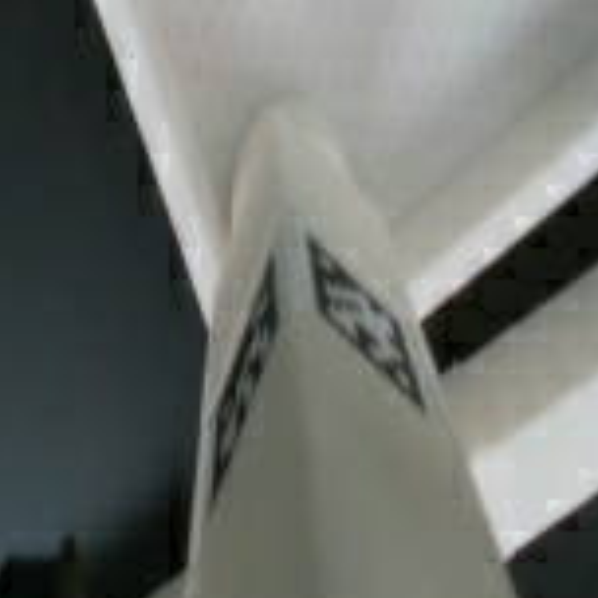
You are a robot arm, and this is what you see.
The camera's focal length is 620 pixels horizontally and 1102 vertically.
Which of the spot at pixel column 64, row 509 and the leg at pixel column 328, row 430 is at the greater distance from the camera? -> spot at pixel column 64, row 509
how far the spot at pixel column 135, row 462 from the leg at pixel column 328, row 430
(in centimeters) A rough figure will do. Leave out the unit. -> 14
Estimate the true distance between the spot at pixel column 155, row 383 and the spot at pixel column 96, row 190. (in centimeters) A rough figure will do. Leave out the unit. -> 4
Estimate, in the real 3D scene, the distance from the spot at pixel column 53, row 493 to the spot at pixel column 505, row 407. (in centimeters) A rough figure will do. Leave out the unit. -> 14
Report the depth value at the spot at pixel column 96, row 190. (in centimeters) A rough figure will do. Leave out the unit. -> 18
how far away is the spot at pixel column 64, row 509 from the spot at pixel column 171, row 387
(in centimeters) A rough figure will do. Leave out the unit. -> 4
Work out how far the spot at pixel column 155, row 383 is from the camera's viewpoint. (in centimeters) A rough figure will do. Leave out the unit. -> 19
